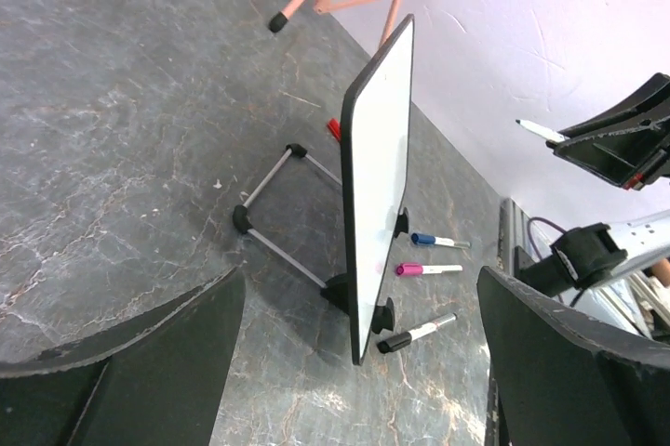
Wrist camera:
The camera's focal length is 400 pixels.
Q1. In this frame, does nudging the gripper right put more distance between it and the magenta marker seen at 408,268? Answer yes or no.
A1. No.

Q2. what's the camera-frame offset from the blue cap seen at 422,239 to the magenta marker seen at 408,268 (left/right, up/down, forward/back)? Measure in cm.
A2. left: 2.4, then down: 3.1, then back: 6.3

